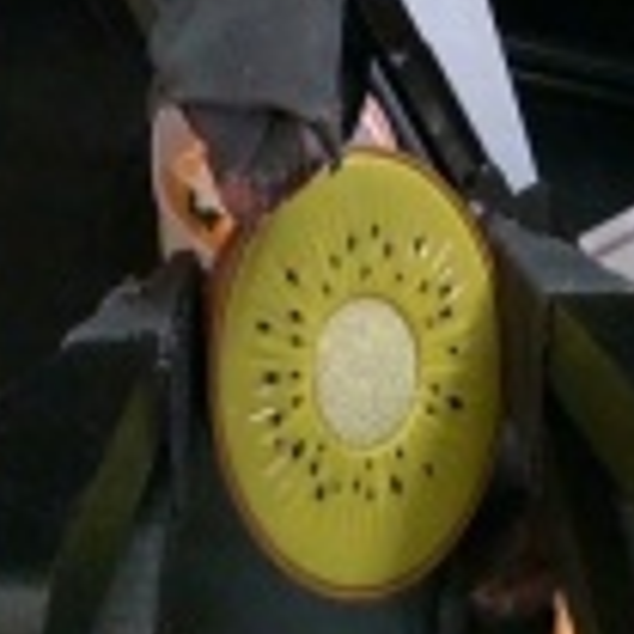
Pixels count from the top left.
Ranking pixel (350, 374) and pixel (124, 185) by distance from the camera, which comes out farther?
When pixel (350, 374) and pixel (124, 185) are compared by camera distance, the farther is pixel (124, 185).
Ranking pixel (64, 222) and pixel (405, 350) by distance from the camera, which comes out farther?
When pixel (64, 222) and pixel (405, 350) are compared by camera distance, the farther is pixel (64, 222).
Find the distance between pixel (460, 429) and the camera. I need it in m.
Measured from the camera, pixel (460, 429) is 0.128 meters away.
Depth of pixel (387, 271) from the viewer, in m?
From the viewpoint of this photo, pixel (387, 271) is 0.126 meters away.
Pixel (350, 374) to pixel (405, 350), how far, in m?
Measured in 3D, the distance from pixel (350, 374) to pixel (405, 350) is 0.008 meters.
How far does the camera sit from pixel (368, 362), in m?
Seen from the camera, pixel (368, 362) lies at a depth of 0.126 meters.
